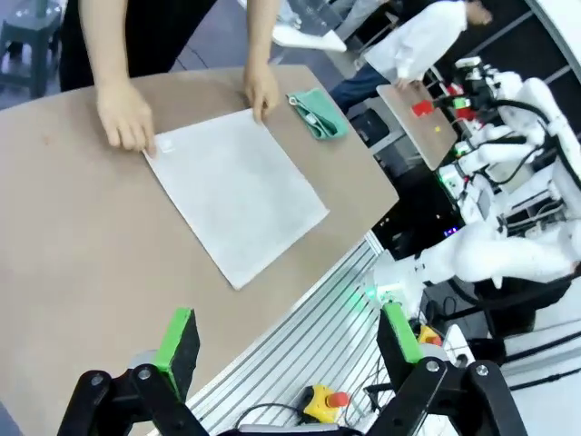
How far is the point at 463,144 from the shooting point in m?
2.425

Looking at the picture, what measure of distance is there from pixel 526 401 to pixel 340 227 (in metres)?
2.997

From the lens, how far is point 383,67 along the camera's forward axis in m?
1.922

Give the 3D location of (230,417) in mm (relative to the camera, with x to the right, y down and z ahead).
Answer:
(-121, 397, 587)

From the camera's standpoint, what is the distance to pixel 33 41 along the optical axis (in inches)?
36.77

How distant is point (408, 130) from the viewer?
5.996 feet

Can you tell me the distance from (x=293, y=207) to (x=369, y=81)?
1648 millimetres

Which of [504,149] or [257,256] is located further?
[504,149]

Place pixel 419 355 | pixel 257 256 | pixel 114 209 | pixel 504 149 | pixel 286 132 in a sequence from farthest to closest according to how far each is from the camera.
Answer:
1. pixel 504 149
2. pixel 286 132
3. pixel 257 256
4. pixel 114 209
5. pixel 419 355

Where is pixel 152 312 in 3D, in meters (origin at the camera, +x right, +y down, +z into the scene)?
(-0.210, 0.137, 0.466)

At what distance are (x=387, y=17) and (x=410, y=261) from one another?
413.5 cm

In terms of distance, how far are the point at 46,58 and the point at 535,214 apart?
4.405 meters

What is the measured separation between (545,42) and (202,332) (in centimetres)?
499.3

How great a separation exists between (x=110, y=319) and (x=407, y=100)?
2.217 metres

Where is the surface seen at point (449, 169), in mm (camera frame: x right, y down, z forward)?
(1021, -342, 1913)

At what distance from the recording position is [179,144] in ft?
2.047

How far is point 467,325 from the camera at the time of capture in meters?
2.985

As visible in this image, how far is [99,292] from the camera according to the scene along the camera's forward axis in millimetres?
424

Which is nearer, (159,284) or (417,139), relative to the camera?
(159,284)

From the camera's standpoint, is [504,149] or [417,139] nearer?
[504,149]

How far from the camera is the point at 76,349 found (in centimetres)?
36.9

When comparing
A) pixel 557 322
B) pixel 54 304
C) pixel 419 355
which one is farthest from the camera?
pixel 557 322

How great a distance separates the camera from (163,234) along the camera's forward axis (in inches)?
20.88
